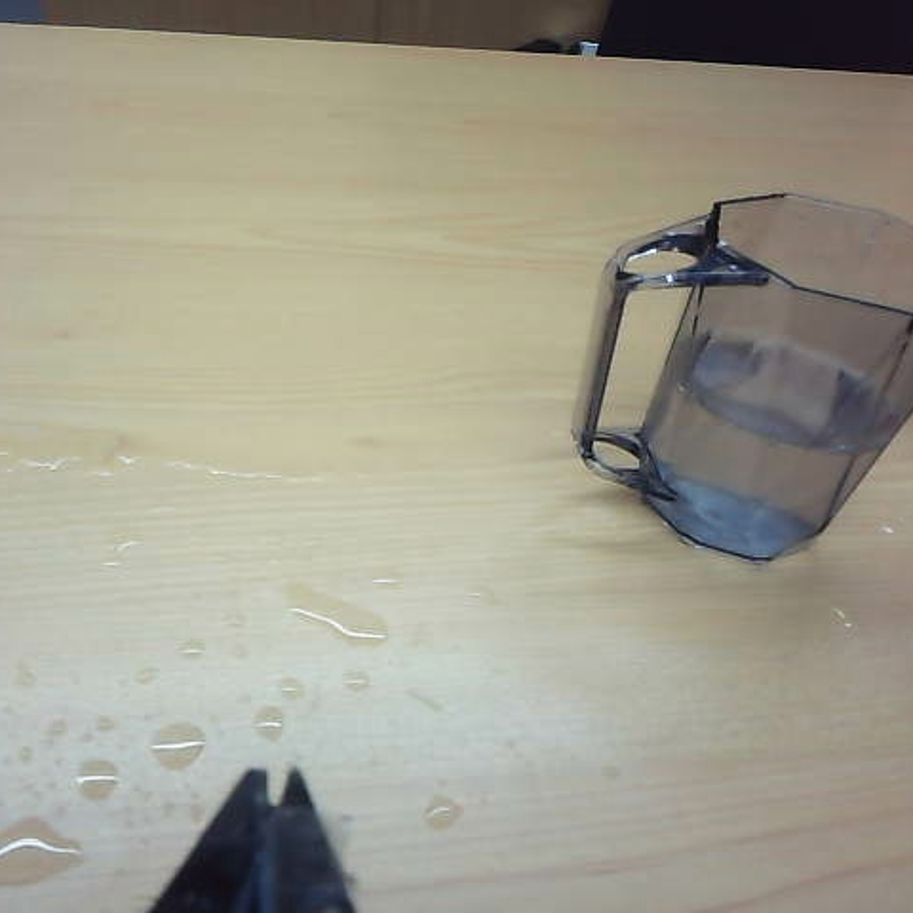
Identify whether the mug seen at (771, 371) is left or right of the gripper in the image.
right

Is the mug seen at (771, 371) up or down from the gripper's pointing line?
down

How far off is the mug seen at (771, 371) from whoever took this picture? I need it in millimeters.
255 millimeters

